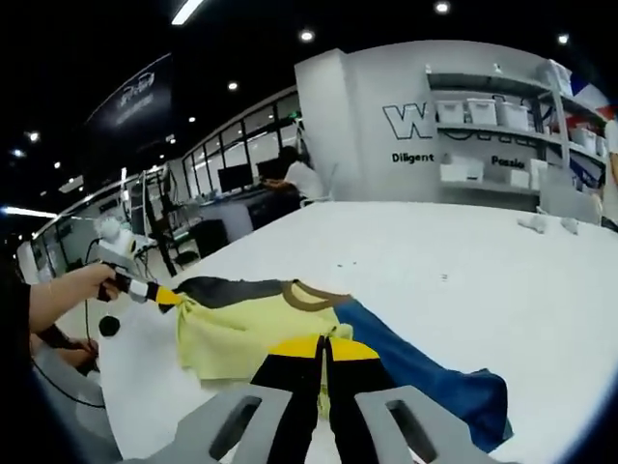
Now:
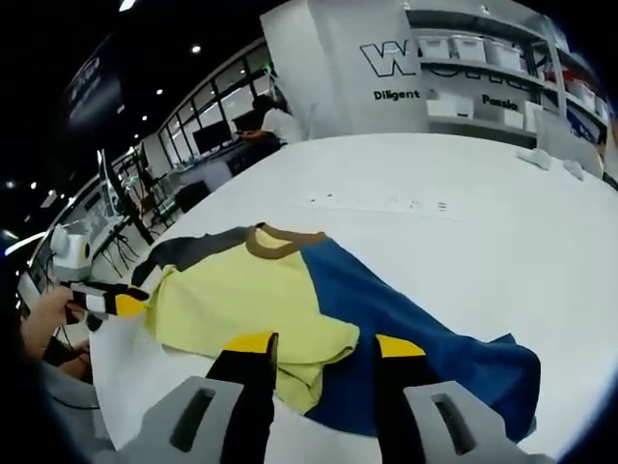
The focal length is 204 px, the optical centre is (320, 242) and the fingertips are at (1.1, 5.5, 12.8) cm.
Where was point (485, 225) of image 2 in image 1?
[481, 290]
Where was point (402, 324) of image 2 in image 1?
[406, 361]
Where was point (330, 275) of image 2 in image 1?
[357, 327]
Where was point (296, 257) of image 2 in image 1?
[329, 312]
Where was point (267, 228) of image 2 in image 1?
[302, 285]
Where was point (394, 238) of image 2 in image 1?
[407, 302]
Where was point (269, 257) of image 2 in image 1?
[305, 309]
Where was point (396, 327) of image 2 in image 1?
[401, 363]
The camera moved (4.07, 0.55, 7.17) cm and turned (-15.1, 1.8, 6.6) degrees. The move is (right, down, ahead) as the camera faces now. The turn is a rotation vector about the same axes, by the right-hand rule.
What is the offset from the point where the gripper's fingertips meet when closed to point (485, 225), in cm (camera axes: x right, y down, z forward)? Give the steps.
In image 1: (481, 290)
Lens distortion: too large to triangulate
Estimated depth ≈ 21.7 cm
Right of the camera ≈ 23.1 cm
Down from the camera ≈ -2.4 cm
From the fingertips = (right, down, depth) - fingertips = (23.1, -2.4, 21.7) - (1.1, 5.5, 12.8) = (22.0, -7.9, 8.9) cm
If I closed now, would that point be between the fingertips? no
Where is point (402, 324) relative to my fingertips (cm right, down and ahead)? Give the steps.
In image 1: (406, 361)
Lens distortion: too large to triangulate
Estimated depth ≈ 15.2 cm
Right of the camera ≈ 6.9 cm
Down from the camera ≈ 6.8 cm
From the fingertips = (right, down, depth) - fingertips = (6.9, 6.8, 15.2) - (1.1, 5.5, 12.8) = (5.8, 1.3, 2.4) cm
If I closed now, would that point be between the fingertips? no
